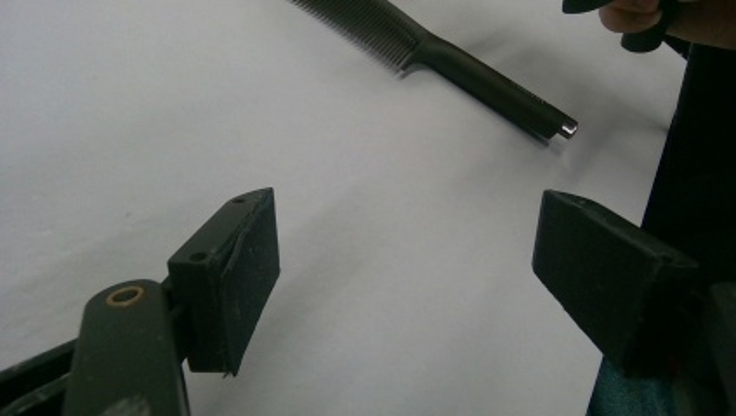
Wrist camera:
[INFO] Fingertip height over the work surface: 5 cm
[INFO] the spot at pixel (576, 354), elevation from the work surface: 0 cm
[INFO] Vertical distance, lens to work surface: 14 cm
